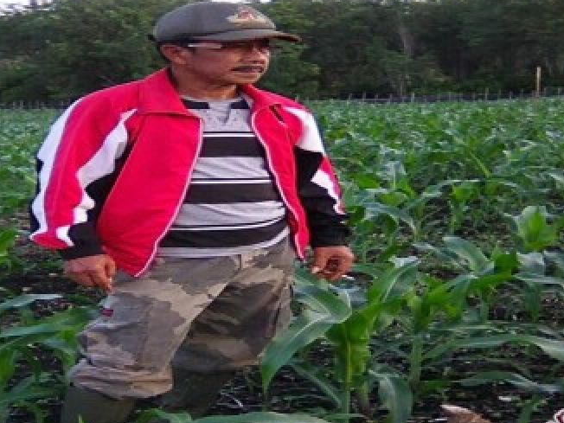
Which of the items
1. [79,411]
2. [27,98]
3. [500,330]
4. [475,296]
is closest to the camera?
[79,411]

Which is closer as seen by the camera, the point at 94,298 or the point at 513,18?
the point at 94,298

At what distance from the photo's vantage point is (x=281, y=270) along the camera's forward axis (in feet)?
8.70

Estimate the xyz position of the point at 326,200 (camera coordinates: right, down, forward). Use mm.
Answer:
(124, -31, 2776)

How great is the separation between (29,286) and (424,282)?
2456mm

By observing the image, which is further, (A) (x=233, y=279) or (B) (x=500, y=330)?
(B) (x=500, y=330)

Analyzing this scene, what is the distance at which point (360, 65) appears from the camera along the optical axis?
56.2m

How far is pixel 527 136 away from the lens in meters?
10.4

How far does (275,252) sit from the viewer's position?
103 inches

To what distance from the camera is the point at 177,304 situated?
2.41 meters

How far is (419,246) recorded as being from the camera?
3775mm

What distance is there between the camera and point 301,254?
2744mm

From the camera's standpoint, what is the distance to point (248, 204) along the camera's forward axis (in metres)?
2.54

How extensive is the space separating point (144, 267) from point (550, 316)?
220 centimetres

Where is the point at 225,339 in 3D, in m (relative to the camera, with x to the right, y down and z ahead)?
(-0.15, 0.35, 2.67)

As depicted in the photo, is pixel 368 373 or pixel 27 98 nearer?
pixel 368 373

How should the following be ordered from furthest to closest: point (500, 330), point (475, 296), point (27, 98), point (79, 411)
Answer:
point (27, 98) > point (475, 296) > point (500, 330) > point (79, 411)

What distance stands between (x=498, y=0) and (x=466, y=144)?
4912 centimetres

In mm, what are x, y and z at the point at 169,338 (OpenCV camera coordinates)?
(-275, 311, 2378)

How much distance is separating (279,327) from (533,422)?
0.77 m

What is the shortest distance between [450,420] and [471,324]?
592mm

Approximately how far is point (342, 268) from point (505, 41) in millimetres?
53698

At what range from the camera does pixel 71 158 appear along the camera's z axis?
2.30 metres
